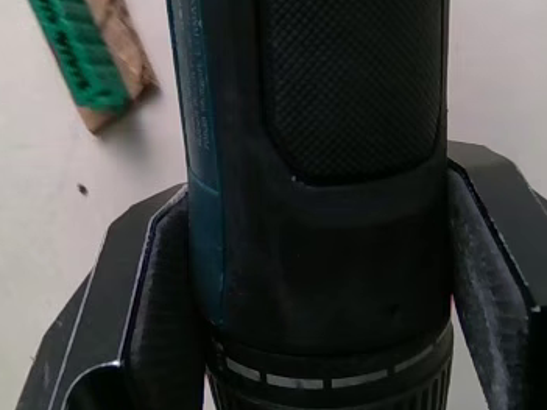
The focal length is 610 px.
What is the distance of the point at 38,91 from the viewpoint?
174mm

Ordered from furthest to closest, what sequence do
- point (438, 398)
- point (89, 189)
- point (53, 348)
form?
point (89, 189) → point (438, 398) → point (53, 348)

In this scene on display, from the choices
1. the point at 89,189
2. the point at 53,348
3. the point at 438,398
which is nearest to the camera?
the point at 53,348

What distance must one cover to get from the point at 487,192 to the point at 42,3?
0.127 m

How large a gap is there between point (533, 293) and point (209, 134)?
0.129ft

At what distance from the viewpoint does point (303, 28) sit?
6.5 cm

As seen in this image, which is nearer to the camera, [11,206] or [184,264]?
[184,264]

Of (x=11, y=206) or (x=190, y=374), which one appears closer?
(x=190, y=374)

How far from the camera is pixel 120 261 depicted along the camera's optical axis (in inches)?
2.97

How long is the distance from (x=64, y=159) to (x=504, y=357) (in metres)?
0.140

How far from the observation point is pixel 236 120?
70 millimetres

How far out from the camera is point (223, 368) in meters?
0.085

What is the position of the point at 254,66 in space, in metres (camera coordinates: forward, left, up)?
(0.067, 0.002, 0.016)

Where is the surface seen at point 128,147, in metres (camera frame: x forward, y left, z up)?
(0.167, 0.040, 0.016)

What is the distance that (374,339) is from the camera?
0.079 m

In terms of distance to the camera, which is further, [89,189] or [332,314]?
[89,189]

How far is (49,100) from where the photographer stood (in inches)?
6.84

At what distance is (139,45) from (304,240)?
0.105 m

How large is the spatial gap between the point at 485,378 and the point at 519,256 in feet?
0.057

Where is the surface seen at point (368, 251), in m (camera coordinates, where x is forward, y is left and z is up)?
(0.075, -0.011, -0.006)

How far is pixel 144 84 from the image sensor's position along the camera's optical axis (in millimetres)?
161

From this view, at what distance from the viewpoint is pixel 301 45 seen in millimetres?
66
